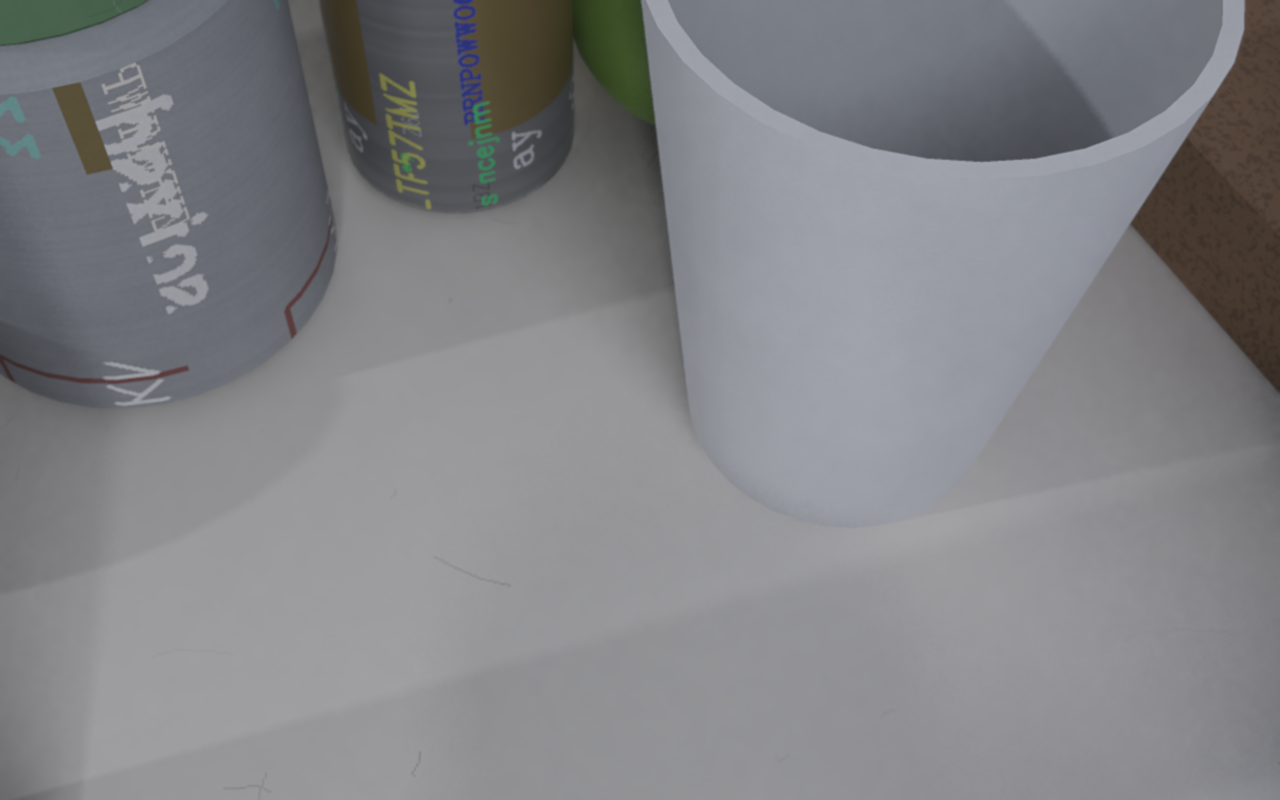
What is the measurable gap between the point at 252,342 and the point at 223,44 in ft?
0.229

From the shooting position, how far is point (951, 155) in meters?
0.286

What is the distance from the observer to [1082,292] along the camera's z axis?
237 millimetres

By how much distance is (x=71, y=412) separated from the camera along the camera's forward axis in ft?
0.983

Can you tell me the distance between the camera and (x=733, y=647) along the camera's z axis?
27.3cm

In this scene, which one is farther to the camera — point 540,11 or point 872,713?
point 540,11

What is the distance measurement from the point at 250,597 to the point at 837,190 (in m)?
0.143

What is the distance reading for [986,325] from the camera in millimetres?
224

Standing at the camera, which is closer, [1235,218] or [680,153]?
[680,153]

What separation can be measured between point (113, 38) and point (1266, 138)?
22.6cm

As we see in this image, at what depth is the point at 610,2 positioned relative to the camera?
12.18 inches

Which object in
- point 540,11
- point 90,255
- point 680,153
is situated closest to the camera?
point 680,153

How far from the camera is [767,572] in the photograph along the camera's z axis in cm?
28.2

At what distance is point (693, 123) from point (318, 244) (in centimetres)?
11.8

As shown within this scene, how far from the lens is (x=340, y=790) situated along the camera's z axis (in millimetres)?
256

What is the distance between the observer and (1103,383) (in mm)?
310

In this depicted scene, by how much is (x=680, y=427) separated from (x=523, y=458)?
0.033 metres

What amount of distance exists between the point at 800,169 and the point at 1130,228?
165 millimetres

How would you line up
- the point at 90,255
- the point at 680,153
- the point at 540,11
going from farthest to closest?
the point at 540,11
the point at 90,255
the point at 680,153

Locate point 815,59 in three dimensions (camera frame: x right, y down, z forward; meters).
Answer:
(0.033, -0.063, 0.275)

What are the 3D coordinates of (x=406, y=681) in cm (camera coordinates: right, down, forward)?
(-4.2, 5.1, 26.8)

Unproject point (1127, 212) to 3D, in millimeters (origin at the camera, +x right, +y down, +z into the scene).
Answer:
(71, -27, 214)

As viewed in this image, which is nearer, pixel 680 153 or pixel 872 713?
pixel 680 153
